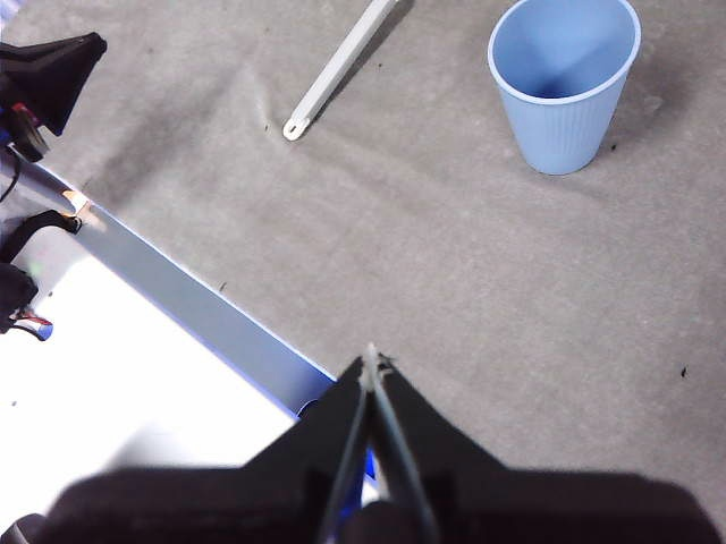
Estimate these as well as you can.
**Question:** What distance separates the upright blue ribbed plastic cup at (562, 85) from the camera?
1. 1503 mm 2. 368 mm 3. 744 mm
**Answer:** 2.

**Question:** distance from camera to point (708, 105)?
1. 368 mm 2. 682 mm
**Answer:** 1.

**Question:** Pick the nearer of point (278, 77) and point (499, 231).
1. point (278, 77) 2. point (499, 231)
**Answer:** 2.

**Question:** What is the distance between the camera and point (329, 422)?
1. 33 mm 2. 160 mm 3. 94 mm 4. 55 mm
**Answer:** 3.

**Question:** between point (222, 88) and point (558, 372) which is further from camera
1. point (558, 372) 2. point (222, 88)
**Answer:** 2.

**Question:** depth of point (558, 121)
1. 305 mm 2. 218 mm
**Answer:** 1.

